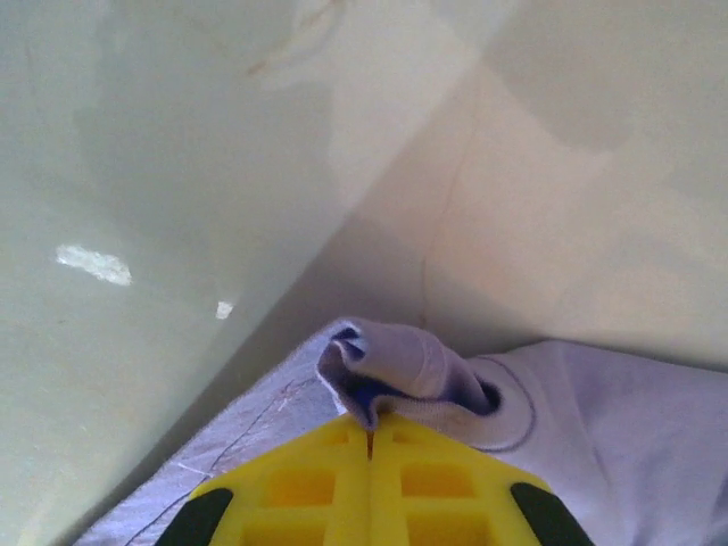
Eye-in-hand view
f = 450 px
Straight-line distance, the spot at (669,38) to the lavender cloth at pixel (398,364): 9.7 cm.
The distance from the camera to the spot at (669,38) is 10.2 cm.
The estimated depth of the lavender cloth at pixel (398,364) from the camera is 9.9 cm.
Between the spot at (366,22) and the spot at (513,156), the distance is 4.7 cm.
Looking through the camera, the spot at (362,460) is about 7.1 cm away.
